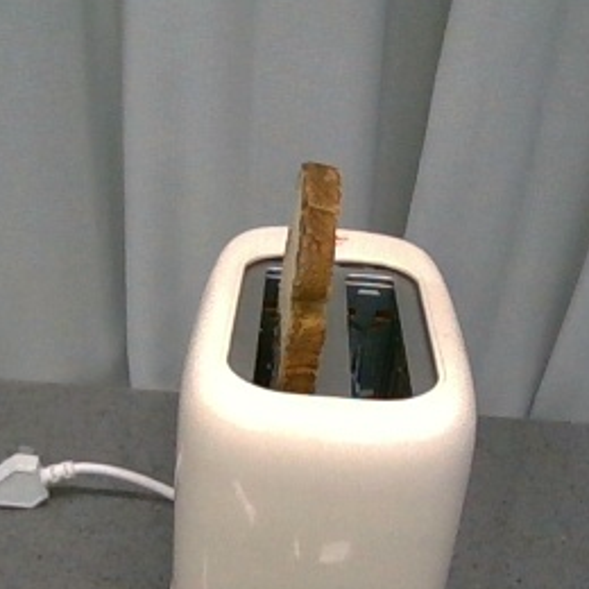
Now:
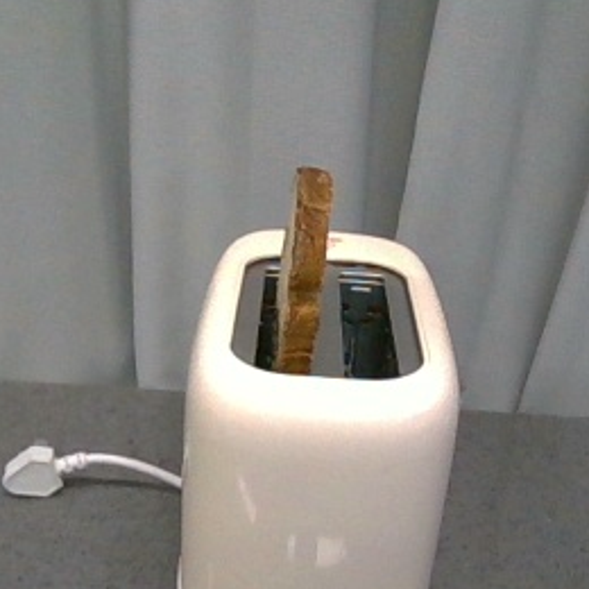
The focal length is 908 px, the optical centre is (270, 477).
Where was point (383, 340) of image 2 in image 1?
[393, 349]
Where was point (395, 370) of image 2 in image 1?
[406, 385]
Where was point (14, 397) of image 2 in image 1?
[0, 398]
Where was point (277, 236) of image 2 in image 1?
[279, 235]
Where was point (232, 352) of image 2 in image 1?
[229, 366]
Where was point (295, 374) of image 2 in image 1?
[298, 393]
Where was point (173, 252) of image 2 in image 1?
[168, 247]
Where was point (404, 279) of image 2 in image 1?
[416, 283]
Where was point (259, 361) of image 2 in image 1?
[259, 371]
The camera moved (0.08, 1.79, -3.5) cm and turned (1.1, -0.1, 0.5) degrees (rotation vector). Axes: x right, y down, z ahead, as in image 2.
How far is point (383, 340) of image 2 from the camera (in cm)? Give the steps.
Same point in image 1: (393, 349)
Lens distortion: small
With the camera's turn undone = (393, 349) rotated by (-1.1, 0.1, -0.5) degrees = (393, 366)
Disparity in y = 366 − 340 = 26 px
Pixels from centre = 366 − 477 = -111 px
Depth = (focal length × move down − pixels from centre × move ahead) / disparity = (908 × 1.79 − (-111) × (-3.5)) / 26 = (1625.32 − 388.5) / 26 = 1236.82 / 26 = 47.6 cm
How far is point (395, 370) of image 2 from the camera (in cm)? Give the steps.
Same point in image 1: (406, 385)
Lens distortion: small
With the camera's turn undone = (406, 385) rotated by (-1.1, 0.1, -0.5) degrees = (407, 401)
Disparity in y = 401 − 370 = 31 px
Pixels from centre = 401 − 477 = -76 px
Depth = (focal length × move down − pixels from centre × move ahead) / disparity = (908 × 1.79 − (-76) × (-3.5)) / 31 = (1625.32 − 266) / 31 = 1359.32 / 31 = 43.8 cm
